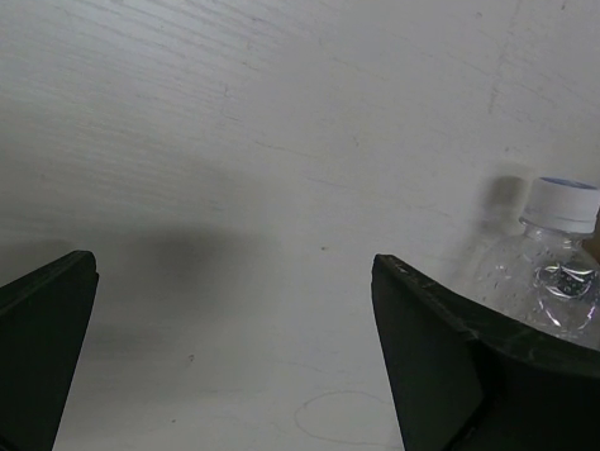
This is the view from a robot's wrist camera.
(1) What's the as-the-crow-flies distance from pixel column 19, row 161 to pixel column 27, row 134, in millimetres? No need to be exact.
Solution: 9
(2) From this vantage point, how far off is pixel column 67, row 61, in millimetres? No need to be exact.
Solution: 145
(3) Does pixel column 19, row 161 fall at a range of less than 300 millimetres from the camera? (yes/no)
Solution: Yes.
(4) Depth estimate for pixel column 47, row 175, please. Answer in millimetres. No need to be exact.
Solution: 152
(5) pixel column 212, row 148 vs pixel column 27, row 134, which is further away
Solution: pixel column 212, row 148
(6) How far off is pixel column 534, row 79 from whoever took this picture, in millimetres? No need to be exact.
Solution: 260
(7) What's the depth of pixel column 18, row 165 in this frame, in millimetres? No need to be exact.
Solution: 147
